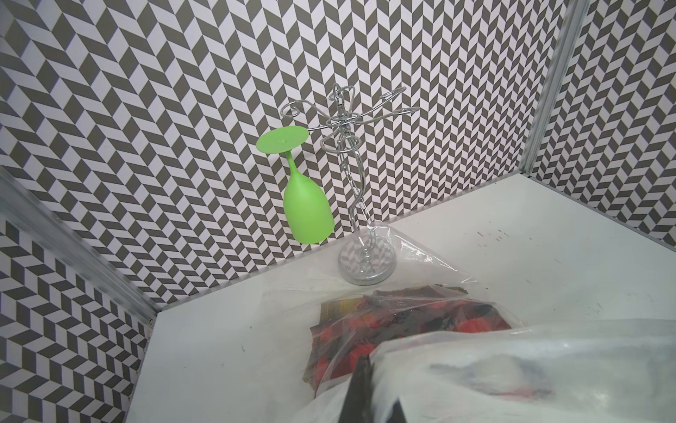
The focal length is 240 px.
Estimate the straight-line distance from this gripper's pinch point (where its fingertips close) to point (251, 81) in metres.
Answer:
0.446

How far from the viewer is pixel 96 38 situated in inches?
12.30

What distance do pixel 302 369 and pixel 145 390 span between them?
0.991 feet

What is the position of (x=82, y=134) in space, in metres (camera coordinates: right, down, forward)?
(-0.407, -0.121, 0.361)

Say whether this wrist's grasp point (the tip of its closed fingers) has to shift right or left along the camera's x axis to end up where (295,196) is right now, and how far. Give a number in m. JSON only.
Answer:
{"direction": "left", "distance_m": 0.088}

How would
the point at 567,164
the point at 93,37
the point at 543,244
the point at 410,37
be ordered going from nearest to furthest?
the point at 93,37, the point at 410,37, the point at 543,244, the point at 567,164

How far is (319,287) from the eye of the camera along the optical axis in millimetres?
556

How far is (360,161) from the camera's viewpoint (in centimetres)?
53.2

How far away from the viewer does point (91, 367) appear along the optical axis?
405 millimetres

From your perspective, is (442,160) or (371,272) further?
(442,160)

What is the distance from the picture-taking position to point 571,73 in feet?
2.017

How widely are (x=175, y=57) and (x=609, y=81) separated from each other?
896mm

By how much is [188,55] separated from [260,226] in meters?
0.321

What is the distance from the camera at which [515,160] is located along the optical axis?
78.3cm

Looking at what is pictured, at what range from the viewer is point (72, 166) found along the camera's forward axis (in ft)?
1.237

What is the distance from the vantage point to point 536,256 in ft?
1.761

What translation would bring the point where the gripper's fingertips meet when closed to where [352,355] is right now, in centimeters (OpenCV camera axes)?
(0.4, 12.2, 22.4)

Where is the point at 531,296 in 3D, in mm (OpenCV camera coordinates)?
(357, 142, 464)

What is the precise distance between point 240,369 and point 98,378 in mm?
237

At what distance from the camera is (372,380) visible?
0.076 metres

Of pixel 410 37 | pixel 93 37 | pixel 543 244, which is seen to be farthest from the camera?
pixel 543 244

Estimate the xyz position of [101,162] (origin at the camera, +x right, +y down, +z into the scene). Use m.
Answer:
(-0.409, -0.087, 0.389)

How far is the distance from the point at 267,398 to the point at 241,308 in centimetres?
20.4

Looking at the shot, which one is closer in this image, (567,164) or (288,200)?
(288,200)

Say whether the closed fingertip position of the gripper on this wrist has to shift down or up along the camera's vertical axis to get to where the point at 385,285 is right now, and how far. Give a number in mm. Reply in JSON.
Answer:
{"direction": "down", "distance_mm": 88}

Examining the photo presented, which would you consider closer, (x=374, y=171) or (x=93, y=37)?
(x=93, y=37)

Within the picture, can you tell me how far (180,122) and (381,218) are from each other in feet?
1.638
